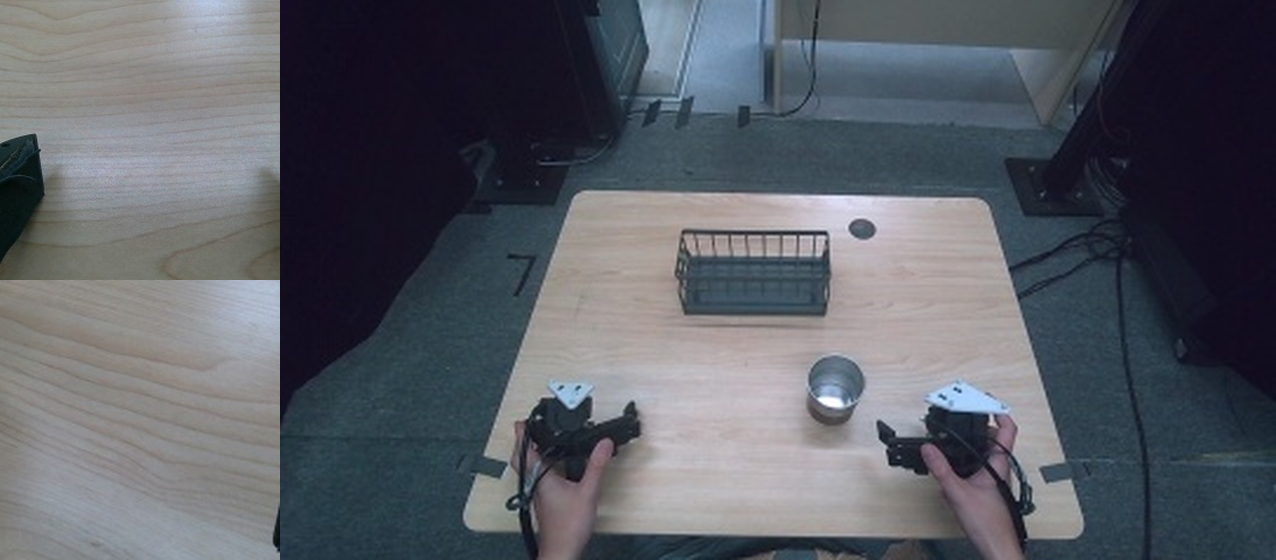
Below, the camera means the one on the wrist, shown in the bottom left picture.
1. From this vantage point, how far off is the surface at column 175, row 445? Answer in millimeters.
172 mm.
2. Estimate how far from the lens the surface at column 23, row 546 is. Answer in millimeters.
139 mm.
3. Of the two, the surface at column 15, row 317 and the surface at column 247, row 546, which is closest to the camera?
The surface at column 247, row 546.
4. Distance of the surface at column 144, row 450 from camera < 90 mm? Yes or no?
No.
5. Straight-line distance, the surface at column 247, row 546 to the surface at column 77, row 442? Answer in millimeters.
79 mm.
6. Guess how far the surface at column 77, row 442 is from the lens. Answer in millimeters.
167 mm.
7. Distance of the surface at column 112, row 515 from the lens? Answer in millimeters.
151 mm.
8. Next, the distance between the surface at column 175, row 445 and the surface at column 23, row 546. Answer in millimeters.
77 mm.
